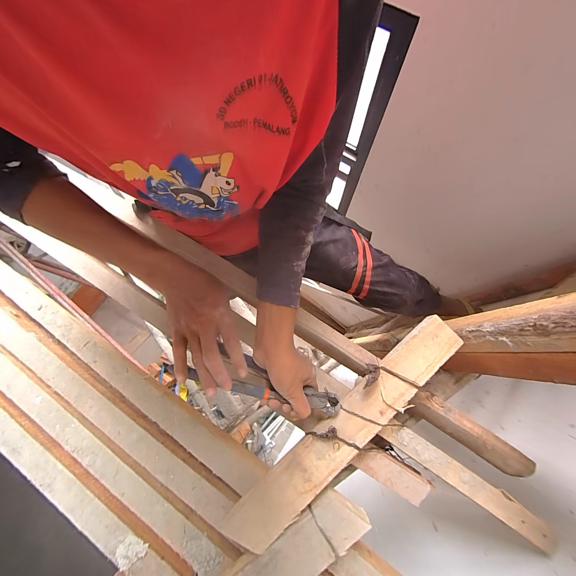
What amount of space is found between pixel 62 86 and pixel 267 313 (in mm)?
256

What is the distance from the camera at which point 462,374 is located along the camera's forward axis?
1.464ft

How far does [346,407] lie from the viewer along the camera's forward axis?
0.347 m

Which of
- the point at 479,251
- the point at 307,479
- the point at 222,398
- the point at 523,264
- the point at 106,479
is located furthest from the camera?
the point at 222,398

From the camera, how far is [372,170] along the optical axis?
2.463ft

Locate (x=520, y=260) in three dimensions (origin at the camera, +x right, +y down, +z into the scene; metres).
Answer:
(0.679, -0.081, 0.713)

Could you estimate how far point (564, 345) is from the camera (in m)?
0.232

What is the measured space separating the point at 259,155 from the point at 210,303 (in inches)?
6.80

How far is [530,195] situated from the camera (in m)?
0.637

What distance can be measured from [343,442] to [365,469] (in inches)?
2.77

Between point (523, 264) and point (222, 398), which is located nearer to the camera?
point (523, 264)

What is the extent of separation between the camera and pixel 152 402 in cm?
39.5

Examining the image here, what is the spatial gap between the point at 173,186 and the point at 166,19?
0.134 metres

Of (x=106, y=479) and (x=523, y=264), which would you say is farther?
(x=523, y=264)

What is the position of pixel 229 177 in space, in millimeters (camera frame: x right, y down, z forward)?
(-63, -120, 265)

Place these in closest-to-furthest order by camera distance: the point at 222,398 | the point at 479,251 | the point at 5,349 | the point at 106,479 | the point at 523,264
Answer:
1. the point at 106,479
2. the point at 5,349
3. the point at 523,264
4. the point at 479,251
5. the point at 222,398

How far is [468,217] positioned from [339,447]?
2.768 feet

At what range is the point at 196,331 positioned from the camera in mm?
290

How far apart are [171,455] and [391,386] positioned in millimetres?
341

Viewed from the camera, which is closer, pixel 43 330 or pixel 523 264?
pixel 43 330

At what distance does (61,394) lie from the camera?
392 mm

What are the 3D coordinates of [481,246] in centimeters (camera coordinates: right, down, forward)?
(64.5, -13.6, 81.2)

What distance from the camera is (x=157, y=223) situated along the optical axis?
1.503 ft
